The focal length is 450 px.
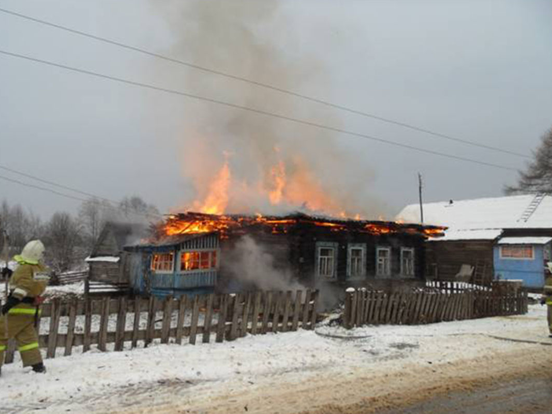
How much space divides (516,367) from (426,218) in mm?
33801

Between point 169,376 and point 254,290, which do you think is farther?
point 254,290

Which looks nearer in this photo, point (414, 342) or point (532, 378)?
point (532, 378)

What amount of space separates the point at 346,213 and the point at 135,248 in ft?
33.3

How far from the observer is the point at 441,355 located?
28.5 ft

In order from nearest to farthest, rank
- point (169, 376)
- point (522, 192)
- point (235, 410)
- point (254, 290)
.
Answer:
1. point (235, 410)
2. point (169, 376)
3. point (254, 290)
4. point (522, 192)

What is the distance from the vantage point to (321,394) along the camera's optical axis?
605 cm

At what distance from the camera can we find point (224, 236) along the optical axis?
56.4 feet

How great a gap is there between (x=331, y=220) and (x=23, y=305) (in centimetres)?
1219

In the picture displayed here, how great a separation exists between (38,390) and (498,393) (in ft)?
20.1

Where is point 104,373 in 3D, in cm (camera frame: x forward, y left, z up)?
(653, 249, -242)

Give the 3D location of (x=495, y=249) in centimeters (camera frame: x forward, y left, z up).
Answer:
(3139, -1509, -294)

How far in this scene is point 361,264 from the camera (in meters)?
19.4

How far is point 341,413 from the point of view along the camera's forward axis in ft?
17.4

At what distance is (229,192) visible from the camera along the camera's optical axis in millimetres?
20599

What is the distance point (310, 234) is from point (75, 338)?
36.7ft

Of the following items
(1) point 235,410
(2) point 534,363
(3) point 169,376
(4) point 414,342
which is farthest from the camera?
(4) point 414,342

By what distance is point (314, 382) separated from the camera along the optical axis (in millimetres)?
6619

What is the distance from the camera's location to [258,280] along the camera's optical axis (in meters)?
17.0

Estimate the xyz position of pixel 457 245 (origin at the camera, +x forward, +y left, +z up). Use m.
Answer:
(33.87, -13.44, -2.83)

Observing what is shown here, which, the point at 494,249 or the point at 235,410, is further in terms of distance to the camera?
the point at 494,249

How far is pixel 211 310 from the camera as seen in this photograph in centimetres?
891

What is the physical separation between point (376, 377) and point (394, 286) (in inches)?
544
